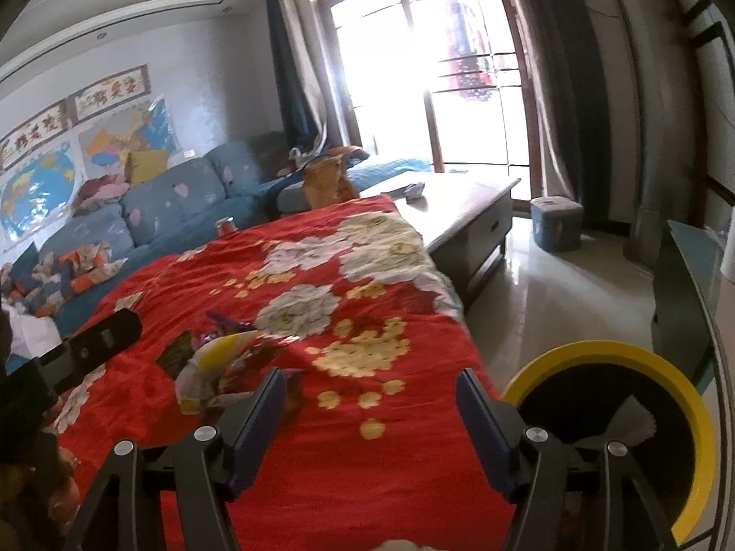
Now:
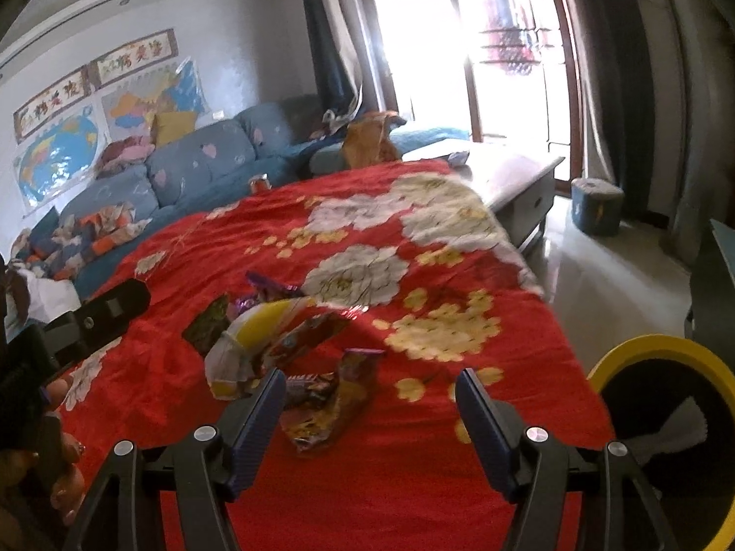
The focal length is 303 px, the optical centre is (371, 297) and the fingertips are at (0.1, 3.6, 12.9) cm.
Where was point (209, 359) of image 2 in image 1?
[178, 382]
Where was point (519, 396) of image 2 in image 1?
[418, 402]
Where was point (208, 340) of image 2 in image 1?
[176, 366]
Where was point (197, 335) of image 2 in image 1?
[168, 363]
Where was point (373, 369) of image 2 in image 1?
[299, 385]
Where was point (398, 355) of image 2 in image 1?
[321, 373]
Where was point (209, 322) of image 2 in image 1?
[177, 352]
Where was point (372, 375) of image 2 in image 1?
[298, 390]
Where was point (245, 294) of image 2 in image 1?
[207, 330]
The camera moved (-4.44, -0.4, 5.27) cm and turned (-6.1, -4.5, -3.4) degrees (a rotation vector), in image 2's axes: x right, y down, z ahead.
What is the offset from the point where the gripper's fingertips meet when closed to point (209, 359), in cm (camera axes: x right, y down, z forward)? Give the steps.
Match in image 1: (178, 382)
Lens distortion: too large to triangulate
Estimated depth ≈ 21.0 cm
Right of the camera ≈ -12.7 cm
Down from the camera ≈ 4.8 cm
Offset = (right, down, depth) - fingertips = (-12.7, 4.8, 21.0) - (0.1, 3.6, 12.9) = (-12.8, 1.2, 8.1) cm
Is that point where the fingertips would close? no
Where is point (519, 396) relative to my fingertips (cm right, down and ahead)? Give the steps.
Match in image 1: (418, 402)
Lens distortion: too large to triangulate
Estimated depth ≈ 16.6 cm
Right of the camera ≈ 9.3 cm
Down from the camera ≈ 6.2 cm
Offset = (right, down, depth) - fingertips = (9.3, 6.2, 16.6) - (0.1, 3.6, 12.9) = (9.2, 2.6, 3.7) cm
Is that point where the fingertips would close? no
